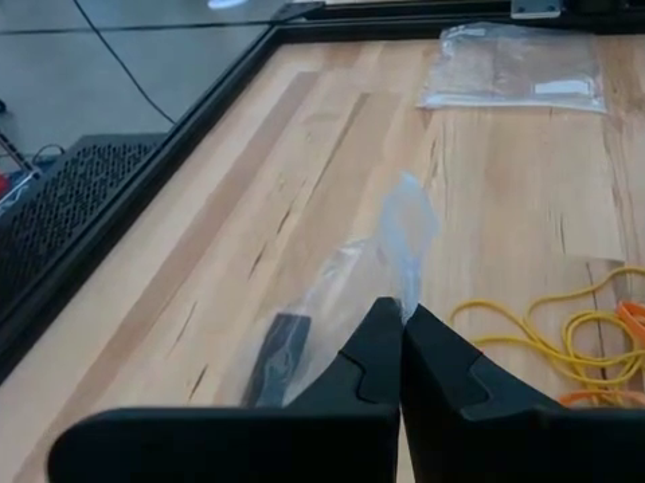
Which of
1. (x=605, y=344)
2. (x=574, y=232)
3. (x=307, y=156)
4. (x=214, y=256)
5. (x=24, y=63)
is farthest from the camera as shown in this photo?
(x=24, y=63)

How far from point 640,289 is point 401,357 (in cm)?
23.2

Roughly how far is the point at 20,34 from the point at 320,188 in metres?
4.17

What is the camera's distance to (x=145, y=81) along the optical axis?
2.46 meters

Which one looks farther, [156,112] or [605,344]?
[156,112]

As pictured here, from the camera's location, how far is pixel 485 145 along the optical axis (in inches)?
13.74

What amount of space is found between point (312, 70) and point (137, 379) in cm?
37.7

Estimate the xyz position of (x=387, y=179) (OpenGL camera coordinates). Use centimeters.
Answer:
(5.2, 5.0, -34.4)

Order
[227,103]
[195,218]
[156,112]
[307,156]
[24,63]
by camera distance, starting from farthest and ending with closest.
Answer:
[24,63] → [156,112] → [227,103] → [307,156] → [195,218]

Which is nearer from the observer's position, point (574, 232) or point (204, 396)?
point (204, 396)

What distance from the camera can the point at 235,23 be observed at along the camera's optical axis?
2.86 meters

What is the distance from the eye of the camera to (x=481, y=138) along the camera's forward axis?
1.166ft

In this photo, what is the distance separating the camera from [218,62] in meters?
2.46

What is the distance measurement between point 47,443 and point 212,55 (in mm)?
2610

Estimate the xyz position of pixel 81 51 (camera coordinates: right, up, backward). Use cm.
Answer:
(-156.3, 123.8, -296.6)

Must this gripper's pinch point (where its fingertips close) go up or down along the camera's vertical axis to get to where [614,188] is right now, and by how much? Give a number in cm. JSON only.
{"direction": "up", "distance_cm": 5.8}

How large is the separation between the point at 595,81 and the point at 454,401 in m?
0.43

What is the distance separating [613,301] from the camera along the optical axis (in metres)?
0.23

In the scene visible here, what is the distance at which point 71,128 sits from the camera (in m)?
2.22

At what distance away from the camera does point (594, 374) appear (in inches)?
8.11

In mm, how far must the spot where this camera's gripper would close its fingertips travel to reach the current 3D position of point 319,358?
148

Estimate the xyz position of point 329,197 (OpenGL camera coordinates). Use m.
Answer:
(0.007, 0.034, -0.342)

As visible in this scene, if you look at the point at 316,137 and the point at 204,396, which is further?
the point at 316,137

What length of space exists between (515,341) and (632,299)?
0.07 meters

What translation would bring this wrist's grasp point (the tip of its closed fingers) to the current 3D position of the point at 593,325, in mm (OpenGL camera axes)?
(129, -26, -117)

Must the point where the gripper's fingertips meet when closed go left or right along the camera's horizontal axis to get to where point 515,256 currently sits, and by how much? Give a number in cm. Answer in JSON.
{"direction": "right", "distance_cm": 10.3}

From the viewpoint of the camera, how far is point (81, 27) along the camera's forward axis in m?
3.34
